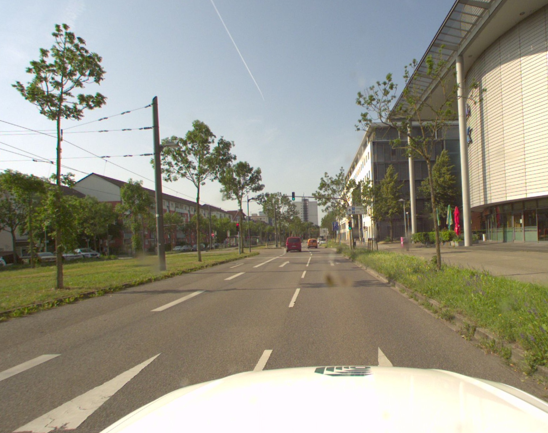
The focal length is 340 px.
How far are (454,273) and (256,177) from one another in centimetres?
3005

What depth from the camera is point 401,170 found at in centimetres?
5985

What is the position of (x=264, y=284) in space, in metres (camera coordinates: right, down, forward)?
(-0.27, 2.39, 12.23)

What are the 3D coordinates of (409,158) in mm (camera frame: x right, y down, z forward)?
(5311, -2264, 12707)

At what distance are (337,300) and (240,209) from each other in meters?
30.2

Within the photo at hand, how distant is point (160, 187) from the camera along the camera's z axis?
18.1 m

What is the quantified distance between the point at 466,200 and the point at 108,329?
27.5m

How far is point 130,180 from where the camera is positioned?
130 ft

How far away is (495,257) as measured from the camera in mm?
16149

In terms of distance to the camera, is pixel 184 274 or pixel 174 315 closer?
pixel 174 315

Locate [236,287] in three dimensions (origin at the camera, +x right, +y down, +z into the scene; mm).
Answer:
(-1157, 2352, 11700)

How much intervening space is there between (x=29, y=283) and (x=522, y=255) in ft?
75.3

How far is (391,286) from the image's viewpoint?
10161 millimetres

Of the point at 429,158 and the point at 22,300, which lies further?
the point at 429,158

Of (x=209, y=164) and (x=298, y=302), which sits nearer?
(x=298, y=302)

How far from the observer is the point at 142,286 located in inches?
517

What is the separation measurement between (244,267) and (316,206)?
18.3m

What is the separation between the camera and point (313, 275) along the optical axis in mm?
14548

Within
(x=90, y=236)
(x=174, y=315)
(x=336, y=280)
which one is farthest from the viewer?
(x=90, y=236)

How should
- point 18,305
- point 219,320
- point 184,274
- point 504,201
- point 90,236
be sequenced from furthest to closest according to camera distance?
1. point 90,236
2. point 504,201
3. point 184,274
4. point 18,305
5. point 219,320

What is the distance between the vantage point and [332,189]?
1369 inches

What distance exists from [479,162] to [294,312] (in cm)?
2743

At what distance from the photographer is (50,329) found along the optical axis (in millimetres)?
6967
